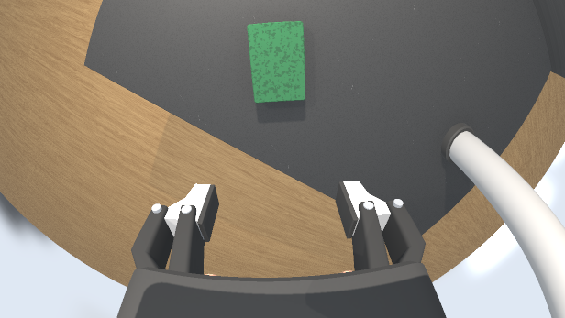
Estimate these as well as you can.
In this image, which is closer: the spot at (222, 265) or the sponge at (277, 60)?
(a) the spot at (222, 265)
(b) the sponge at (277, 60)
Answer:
(b) the sponge at (277, 60)
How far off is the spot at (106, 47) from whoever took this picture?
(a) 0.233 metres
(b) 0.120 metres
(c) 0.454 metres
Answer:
(a) 0.233 metres
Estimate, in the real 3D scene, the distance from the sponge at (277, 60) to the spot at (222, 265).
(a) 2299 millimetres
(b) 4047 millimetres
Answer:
(a) 2299 millimetres
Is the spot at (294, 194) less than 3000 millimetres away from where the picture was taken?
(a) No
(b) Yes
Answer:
(b) Yes
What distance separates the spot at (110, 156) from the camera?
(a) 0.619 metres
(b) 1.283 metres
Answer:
(b) 1.283 metres
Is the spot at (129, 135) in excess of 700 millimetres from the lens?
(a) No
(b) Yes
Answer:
(b) Yes
